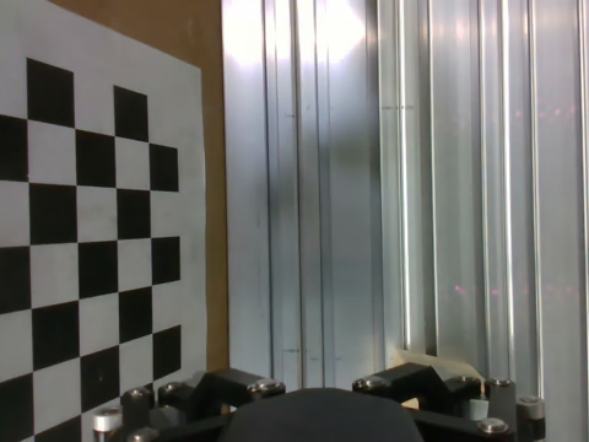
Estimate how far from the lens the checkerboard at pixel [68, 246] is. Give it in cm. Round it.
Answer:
29 centimetres.
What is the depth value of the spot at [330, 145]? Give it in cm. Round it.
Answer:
43 centimetres.
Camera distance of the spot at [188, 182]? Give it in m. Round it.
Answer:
0.39 metres.
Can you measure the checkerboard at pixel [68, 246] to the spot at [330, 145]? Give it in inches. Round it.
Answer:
8 inches.
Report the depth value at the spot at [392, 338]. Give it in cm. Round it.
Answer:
43 centimetres.
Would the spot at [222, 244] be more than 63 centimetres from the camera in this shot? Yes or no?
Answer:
No.
